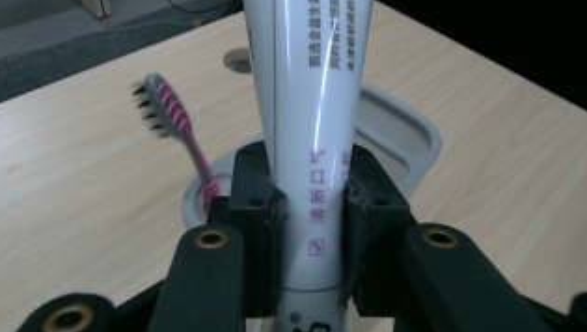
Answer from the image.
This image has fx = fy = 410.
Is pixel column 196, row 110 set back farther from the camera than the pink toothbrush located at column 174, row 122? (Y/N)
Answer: Y
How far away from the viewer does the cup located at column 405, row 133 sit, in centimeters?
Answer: Close to 25.4 centimeters.
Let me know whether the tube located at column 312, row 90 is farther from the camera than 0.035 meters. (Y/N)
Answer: Y
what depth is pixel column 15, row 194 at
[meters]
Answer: Around 0.299 meters.
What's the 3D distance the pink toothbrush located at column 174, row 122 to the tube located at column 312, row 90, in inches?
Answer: Roughly 3.8 inches in a straight line.
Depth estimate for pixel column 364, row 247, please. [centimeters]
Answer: The depth is 7.8 centimeters.
